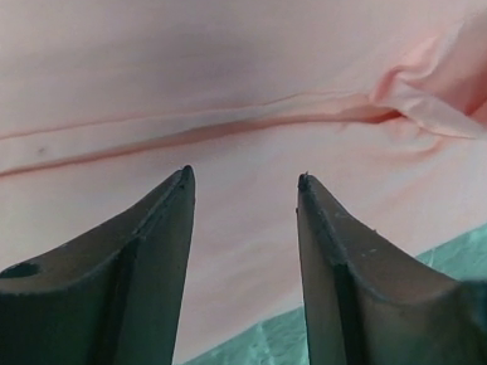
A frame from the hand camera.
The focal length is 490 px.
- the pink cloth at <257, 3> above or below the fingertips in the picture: above
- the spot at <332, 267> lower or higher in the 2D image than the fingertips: lower
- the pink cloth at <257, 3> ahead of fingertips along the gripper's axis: 0.080 m
